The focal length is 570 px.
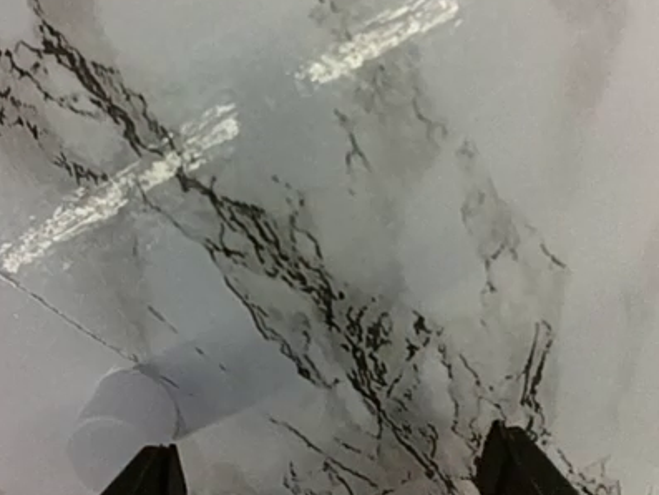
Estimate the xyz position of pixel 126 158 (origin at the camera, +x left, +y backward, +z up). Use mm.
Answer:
(40, -109, 17)

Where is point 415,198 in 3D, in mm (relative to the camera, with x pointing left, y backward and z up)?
(-18, -115, 10)

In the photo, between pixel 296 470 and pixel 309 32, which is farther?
pixel 296 470

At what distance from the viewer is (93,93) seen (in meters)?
0.10

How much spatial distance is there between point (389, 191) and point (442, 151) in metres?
0.01

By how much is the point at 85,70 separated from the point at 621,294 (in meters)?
0.13

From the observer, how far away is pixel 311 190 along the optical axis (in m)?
0.11

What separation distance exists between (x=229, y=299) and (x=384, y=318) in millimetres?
32

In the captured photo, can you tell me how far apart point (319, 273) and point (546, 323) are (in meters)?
0.05

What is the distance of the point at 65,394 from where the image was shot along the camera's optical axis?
118 mm

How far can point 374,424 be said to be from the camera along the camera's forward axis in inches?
4.94

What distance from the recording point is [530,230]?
119 millimetres

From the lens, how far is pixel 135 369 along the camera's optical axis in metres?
0.12

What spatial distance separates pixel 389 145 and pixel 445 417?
0.06m

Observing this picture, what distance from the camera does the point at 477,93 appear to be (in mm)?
112

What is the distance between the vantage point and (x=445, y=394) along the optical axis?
0.12m

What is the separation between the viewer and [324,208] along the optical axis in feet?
0.37

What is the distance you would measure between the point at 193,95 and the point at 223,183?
0.02m

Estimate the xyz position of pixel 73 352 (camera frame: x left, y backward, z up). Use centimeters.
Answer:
(5.6, -11.6, -2.4)
